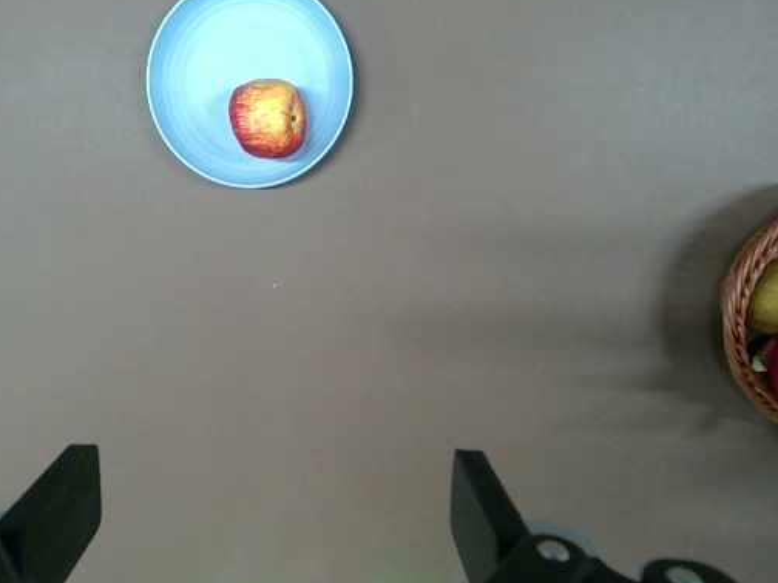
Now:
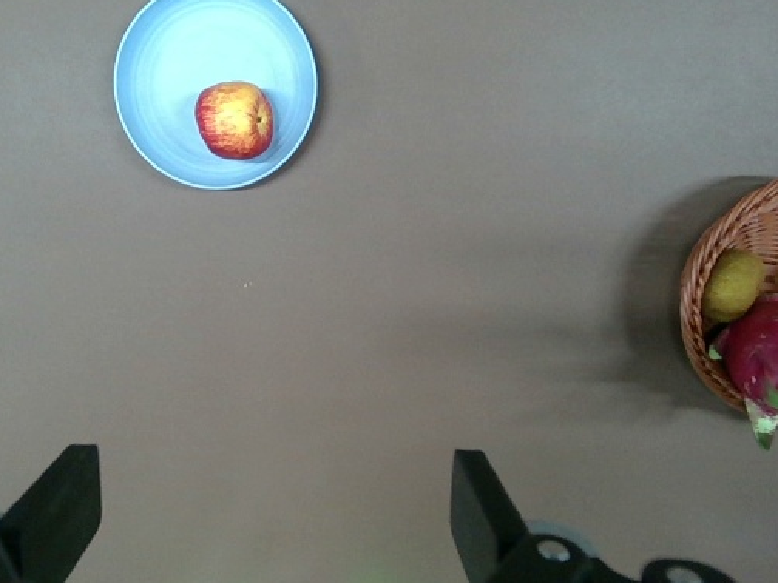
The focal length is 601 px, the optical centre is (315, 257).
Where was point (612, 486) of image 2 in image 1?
[645, 498]
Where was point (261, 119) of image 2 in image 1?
[295, 118]
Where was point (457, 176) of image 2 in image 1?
[493, 178]
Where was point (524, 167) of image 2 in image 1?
[562, 170]
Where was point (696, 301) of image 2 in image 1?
[741, 311]
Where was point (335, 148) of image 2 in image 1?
[369, 148]
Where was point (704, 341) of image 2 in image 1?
[748, 353]
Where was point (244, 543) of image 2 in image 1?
[268, 545]
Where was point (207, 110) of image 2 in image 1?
[241, 108]
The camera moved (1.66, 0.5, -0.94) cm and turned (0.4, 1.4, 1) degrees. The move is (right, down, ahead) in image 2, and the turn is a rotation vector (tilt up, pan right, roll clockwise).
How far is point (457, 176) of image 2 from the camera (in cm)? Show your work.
Match in image 1: (493, 178)
Lens distortion: small
Corrected for the turn = (493, 178) rotated by (-0.4, -1.4, -1) degrees = (476, 180)
Parallax in x = 476 − 457 = 19 px
Pixels from centre = 476 − 315 = 161 px
Depth = (focal length × move right − pixels from centre × move ahead) / parallax = (601 × 1.66 − 161 × (-0.94)) / 19 = (997.66 − (-151.34)) / 19 = 1149 / 19 = 60.5 cm
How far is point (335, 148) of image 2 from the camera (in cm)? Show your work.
Match in image 1: (369, 148)
Lens distortion: small
Corrected for the turn = (369, 148) rotated by (-0.4, -1.4, -1) degrees = (352, 152)
Parallax in x = 352 − 335 = 17 px
Pixels from centre = 352 − 315 = 37 px
Depth = (focal length × move right − pixels from centre × move ahead) / parallax = (601 × 1.66 − 37 × (-0.94)) / 17 = (997.66 − (-34.78)) / 17 = 1032.44 / 17 = 60.7 cm
